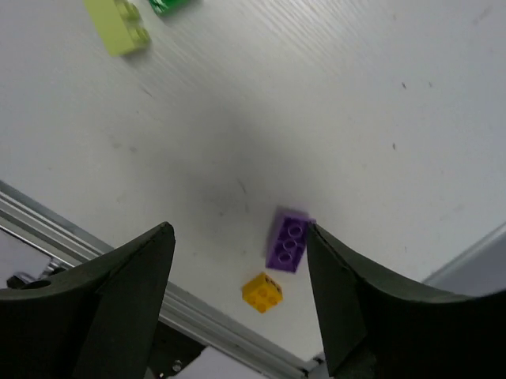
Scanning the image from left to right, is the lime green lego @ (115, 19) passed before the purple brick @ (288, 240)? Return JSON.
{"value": "yes"}
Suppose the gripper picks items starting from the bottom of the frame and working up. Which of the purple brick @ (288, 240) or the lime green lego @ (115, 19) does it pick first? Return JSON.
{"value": "the purple brick"}
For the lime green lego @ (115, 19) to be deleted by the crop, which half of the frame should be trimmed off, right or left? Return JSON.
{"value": "left"}
